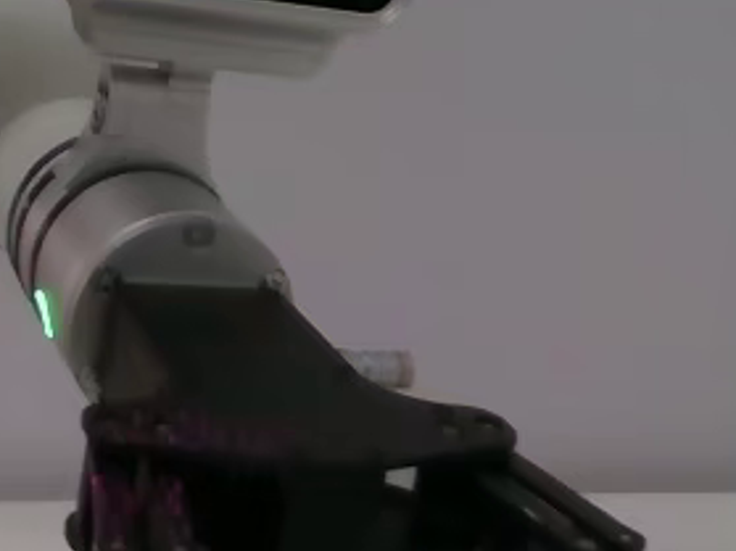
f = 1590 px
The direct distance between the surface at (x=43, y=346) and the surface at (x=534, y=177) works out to 261 mm.
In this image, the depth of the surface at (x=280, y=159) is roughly 790 mm.
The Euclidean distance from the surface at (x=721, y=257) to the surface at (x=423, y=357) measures 167 mm.
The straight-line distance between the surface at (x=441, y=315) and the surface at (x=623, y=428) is 120 mm.
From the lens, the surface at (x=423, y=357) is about 830 mm away.
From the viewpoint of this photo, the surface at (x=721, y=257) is 852 mm away.
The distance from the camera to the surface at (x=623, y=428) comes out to 863 mm.
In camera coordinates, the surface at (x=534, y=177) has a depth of 820 mm.
